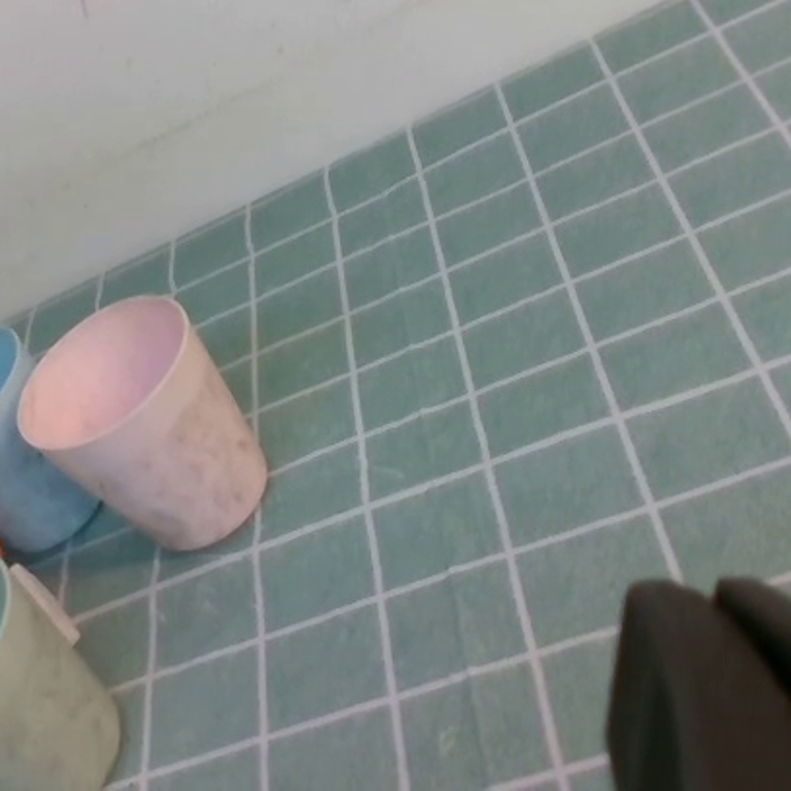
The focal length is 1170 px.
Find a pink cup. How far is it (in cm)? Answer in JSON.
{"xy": [144, 422], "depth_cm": 40.8}
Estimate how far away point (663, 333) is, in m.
0.41
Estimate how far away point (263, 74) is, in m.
0.57
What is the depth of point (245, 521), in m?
0.45
